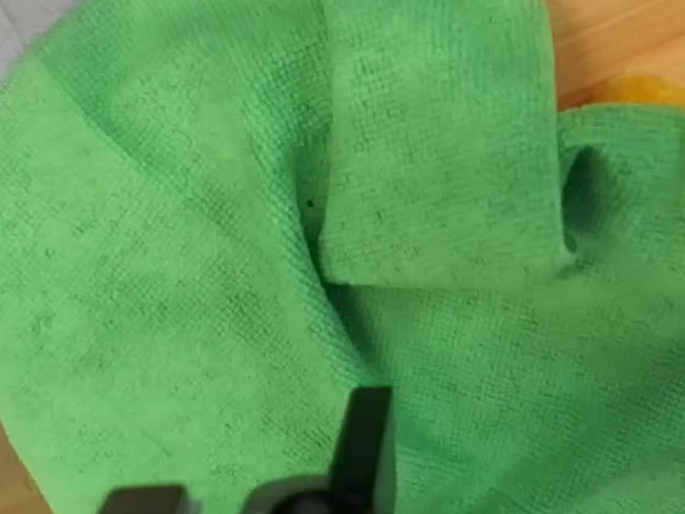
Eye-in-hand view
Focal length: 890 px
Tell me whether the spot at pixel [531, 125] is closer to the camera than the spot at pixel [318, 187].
yes
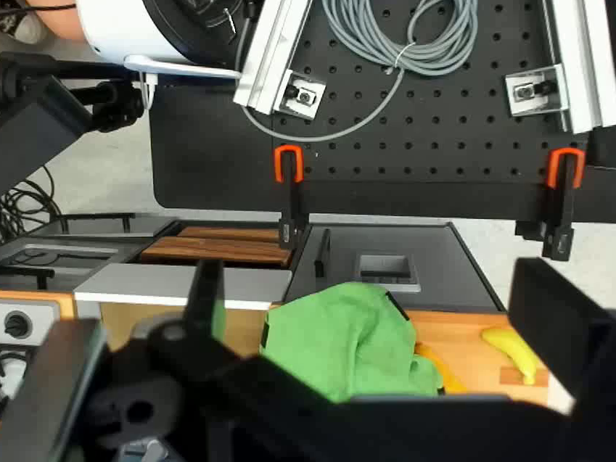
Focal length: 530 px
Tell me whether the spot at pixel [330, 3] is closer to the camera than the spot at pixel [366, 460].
no
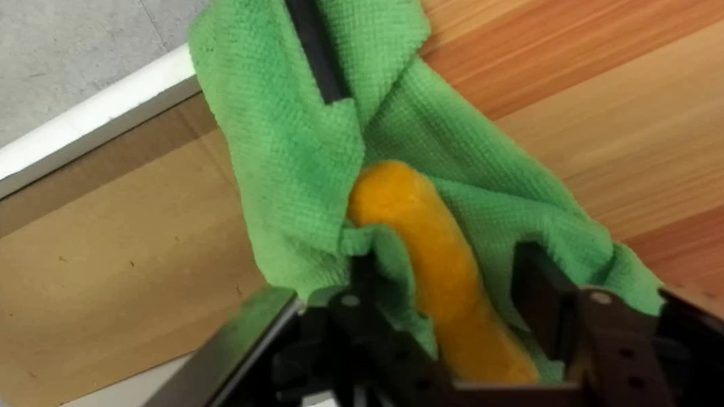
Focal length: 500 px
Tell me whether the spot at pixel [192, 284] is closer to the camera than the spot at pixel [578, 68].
no
